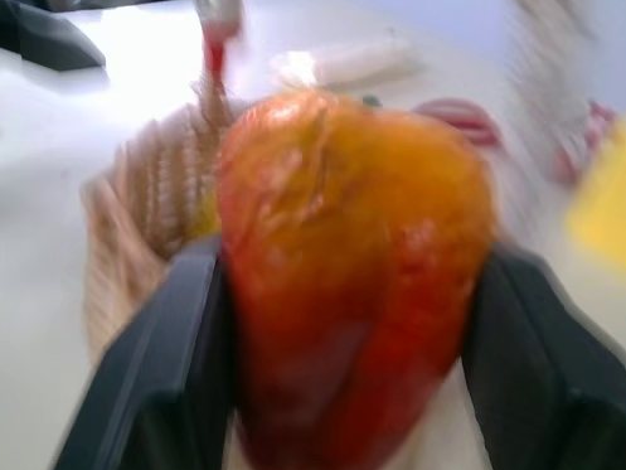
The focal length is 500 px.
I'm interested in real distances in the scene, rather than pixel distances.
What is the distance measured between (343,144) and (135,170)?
0.184 m

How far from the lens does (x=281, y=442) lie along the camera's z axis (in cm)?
8.2

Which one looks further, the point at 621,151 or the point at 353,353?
the point at 621,151

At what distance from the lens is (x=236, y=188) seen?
74 mm

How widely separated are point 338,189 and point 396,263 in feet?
0.044

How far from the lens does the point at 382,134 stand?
7.5 cm

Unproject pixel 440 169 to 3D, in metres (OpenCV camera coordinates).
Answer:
(0.019, -0.010, 0.075)

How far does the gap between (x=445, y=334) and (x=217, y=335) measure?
3.4 cm

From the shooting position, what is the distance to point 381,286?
71mm

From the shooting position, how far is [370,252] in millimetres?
69

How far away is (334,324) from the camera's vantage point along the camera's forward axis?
0.071 meters

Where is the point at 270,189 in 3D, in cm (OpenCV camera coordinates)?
(-0.6, -0.6, 6.9)

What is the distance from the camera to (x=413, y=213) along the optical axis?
7.1 cm

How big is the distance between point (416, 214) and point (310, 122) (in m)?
0.020

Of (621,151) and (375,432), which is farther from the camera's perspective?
(621,151)

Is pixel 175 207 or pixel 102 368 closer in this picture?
pixel 102 368

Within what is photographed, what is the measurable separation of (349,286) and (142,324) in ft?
0.091

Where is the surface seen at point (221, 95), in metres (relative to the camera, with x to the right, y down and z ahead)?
(-0.050, -0.076, 0.265)

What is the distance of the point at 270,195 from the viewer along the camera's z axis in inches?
2.72

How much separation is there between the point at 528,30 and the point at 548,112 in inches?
0.60

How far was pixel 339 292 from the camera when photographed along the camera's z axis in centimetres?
6.9
